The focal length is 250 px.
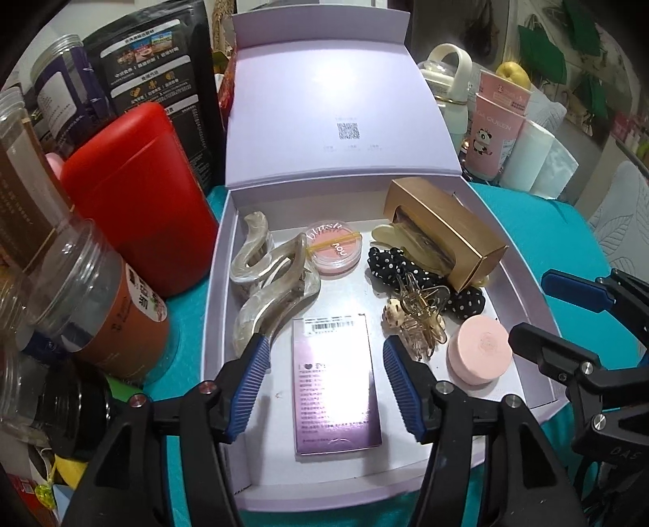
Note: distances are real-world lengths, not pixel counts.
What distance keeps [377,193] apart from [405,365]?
168 mm

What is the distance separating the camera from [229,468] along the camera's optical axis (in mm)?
95

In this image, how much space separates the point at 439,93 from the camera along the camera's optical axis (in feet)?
0.711

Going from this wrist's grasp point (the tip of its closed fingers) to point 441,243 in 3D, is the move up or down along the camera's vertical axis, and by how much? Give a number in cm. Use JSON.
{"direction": "up", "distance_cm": 5.7}

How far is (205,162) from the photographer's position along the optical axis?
241 millimetres

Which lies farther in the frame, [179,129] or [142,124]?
[179,129]

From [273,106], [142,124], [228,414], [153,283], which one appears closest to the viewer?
[228,414]

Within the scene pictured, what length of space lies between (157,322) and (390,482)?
0.191m

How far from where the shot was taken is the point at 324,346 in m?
0.155

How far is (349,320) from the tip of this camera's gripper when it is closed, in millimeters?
40

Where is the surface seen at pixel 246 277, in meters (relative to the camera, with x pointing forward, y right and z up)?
(0.163, -0.052, -0.002)

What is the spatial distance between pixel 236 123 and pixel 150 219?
124 millimetres

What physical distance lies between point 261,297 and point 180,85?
0.228 m

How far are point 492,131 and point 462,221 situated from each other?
241mm

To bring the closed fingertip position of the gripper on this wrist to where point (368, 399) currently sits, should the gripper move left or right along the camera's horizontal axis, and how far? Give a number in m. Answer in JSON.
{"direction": "right", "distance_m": 0.027}

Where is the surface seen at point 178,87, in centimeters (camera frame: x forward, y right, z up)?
(16.3, -14.4, 18.6)

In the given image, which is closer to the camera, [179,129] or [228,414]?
[228,414]

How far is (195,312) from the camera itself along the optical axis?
7.47 inches

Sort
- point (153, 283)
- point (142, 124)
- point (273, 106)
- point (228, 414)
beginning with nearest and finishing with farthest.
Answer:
point (228, 414) → point (142, 124) → point (153, 283) → point (273, 106)

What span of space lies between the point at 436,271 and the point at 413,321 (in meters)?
0.046

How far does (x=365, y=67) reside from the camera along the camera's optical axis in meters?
0.207

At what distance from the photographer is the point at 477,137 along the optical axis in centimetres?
28.2

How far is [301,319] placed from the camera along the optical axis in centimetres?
16.7

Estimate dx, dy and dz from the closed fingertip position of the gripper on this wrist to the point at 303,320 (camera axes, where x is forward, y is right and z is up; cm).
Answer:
(3.5, -1.3, 0.4)

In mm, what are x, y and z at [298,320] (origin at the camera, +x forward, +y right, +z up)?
(166, -17, -31)

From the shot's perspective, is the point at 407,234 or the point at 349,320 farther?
the point at 407,234

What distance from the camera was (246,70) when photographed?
0.655 ft
